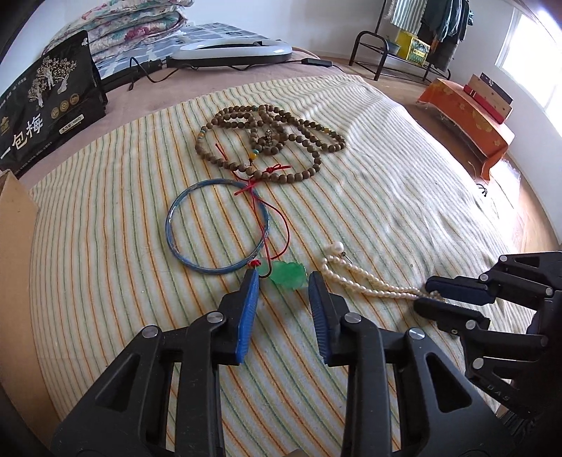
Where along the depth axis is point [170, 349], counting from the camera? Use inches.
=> Looks like 2.4in.
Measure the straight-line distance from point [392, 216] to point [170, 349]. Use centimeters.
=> Around 17.5cm, point to point.
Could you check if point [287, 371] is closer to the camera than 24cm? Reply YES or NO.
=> YES
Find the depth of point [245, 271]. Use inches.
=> Roughly 4.9in.
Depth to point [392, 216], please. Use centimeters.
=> About 16.3cm from the camera.
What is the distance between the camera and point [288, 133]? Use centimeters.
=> I'd say 19.8cm.
